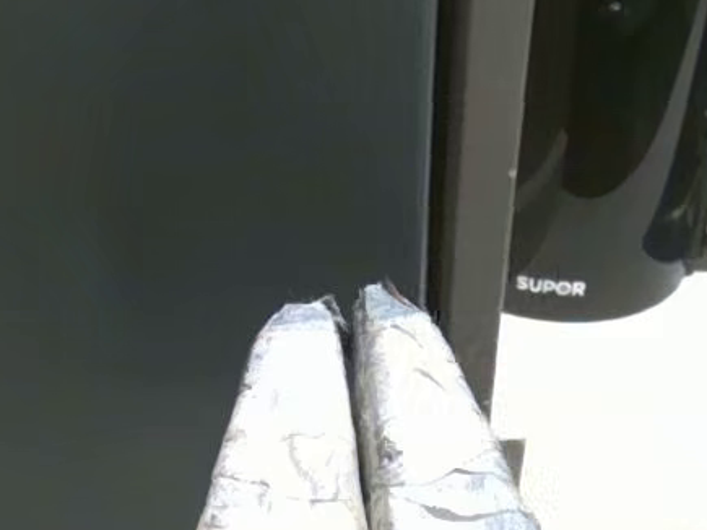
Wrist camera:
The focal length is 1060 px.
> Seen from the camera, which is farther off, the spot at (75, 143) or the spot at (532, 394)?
The spot at (532, 394)
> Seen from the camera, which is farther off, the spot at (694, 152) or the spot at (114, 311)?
The spot at (694, 152)
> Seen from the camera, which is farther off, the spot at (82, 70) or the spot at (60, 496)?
The spot at (60, 496)
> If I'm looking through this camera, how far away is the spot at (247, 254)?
Roughly 243 mm
